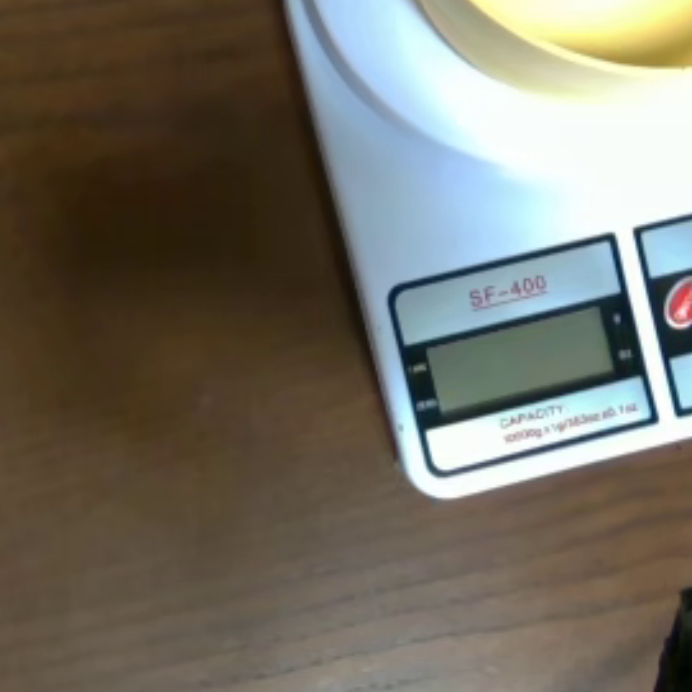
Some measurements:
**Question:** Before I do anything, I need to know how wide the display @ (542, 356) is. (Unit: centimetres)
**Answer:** 1.9 cm

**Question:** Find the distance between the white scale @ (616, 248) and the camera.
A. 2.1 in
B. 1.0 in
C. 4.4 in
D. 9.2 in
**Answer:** D.

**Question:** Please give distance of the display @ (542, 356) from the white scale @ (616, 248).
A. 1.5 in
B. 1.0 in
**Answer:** A.

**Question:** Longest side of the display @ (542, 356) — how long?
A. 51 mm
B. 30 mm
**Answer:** A.

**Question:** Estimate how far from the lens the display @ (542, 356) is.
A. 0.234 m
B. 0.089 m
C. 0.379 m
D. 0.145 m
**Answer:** A.

